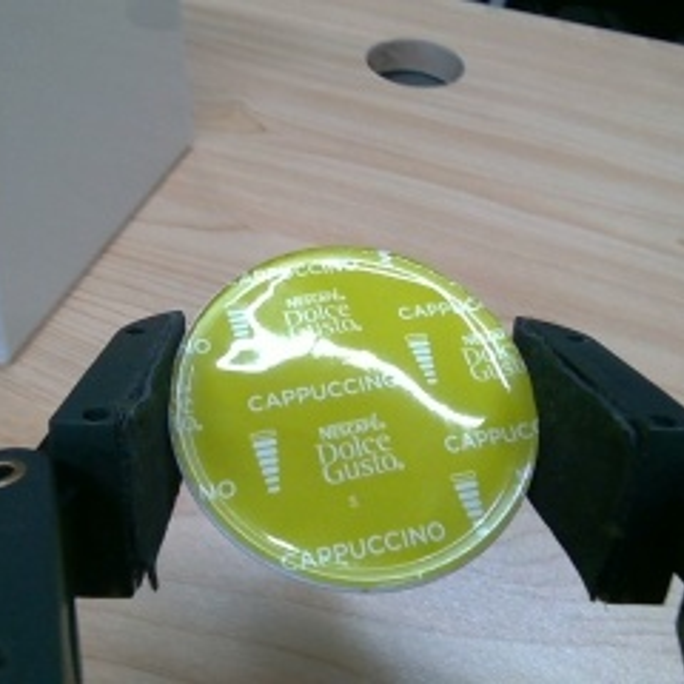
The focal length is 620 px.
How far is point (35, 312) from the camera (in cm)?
19.2
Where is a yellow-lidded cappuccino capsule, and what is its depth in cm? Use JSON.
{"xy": [351, 406], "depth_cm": 8.1}
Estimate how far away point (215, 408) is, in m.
0.082
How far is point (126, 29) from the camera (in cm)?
19.4
